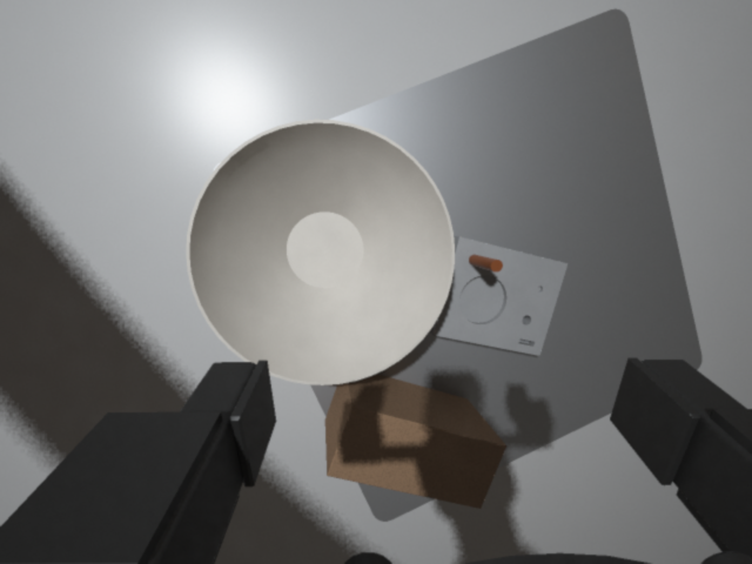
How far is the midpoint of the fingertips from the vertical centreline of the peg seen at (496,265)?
3.9 inches
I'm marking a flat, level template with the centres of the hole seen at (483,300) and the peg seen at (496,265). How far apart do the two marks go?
1.4 inches
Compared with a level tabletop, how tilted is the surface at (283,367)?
66°
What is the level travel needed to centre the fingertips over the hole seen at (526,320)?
6.2 inches
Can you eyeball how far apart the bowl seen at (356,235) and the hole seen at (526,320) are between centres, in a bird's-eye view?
7.3 inches
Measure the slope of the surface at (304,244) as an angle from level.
0°
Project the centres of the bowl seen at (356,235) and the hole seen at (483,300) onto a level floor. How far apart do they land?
5.5 inches
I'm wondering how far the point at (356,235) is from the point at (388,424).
5.8 inches
